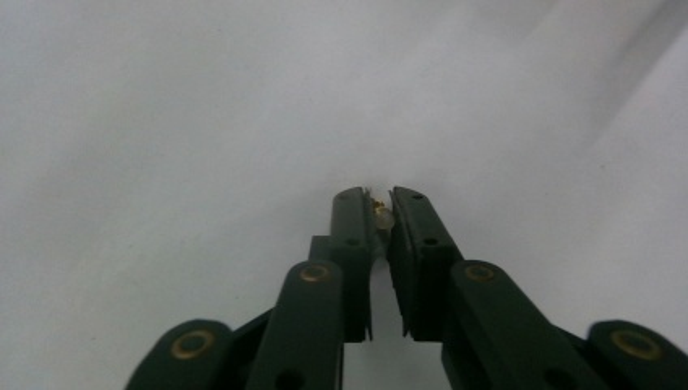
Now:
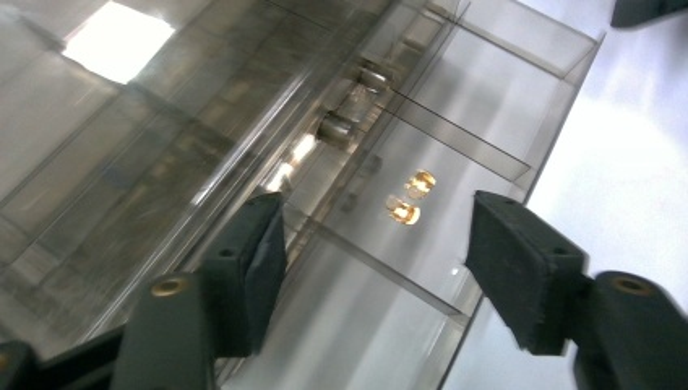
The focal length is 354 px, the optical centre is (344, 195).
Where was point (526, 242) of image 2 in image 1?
on the gripper
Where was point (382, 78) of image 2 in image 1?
moved
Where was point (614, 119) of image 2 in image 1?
out of view
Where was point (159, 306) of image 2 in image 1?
on the gripper
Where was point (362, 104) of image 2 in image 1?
moved
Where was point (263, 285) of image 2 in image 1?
on the gripper
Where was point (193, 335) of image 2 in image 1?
on the gripper
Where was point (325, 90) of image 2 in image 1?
moved
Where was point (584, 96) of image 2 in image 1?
out of view
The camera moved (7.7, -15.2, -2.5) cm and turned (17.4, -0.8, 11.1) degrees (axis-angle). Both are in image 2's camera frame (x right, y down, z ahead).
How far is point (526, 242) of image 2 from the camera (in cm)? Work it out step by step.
Match in image 1: it moves with the camera, so can't triangulate
Estimated depth ≈ 7.4 cm
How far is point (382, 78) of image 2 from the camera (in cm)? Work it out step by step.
Match in image 1: it moved, so can't triangulate
Estimated depth ≈ 12.3 cm
